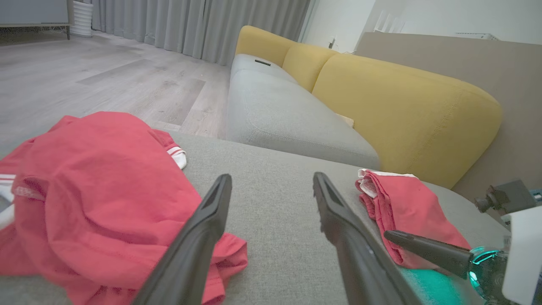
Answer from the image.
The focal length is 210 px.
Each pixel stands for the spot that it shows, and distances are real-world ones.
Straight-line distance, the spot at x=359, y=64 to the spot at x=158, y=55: 2511 millimetres.
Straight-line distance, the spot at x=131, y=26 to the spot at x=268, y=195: 3833 millimetres.
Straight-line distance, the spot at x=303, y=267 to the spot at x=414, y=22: 2023 millimetres.
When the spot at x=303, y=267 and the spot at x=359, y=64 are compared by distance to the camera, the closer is the spot at x=303, y=267.
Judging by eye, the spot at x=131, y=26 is 2888 millimetres from the camera.
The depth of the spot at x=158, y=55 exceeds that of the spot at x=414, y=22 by 1077 millimetres.
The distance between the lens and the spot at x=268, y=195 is 305 millimetres.
